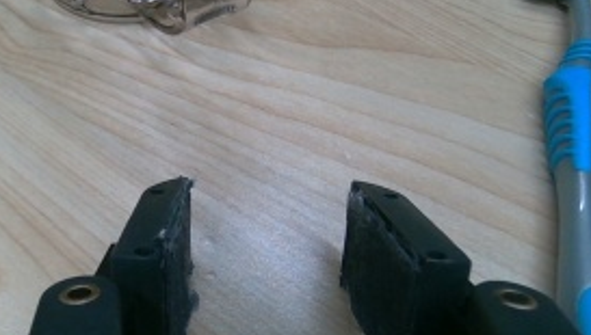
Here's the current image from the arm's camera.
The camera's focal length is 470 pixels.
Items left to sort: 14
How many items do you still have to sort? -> I still have 14 items to sort.
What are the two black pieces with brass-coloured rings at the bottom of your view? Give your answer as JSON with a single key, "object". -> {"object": "gripper fingers"}
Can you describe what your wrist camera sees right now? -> My two dark gripper fingers are open over a pale wood-grain surface, with nothing between them. A grey and bright blue handle-like object runs along the right side, and part of a shiny, see-through item shows at the top left.
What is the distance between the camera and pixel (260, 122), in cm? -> 13.4
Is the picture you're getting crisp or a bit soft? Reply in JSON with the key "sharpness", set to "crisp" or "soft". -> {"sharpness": "soft"}
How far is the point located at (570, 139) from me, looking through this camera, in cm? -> 12.8
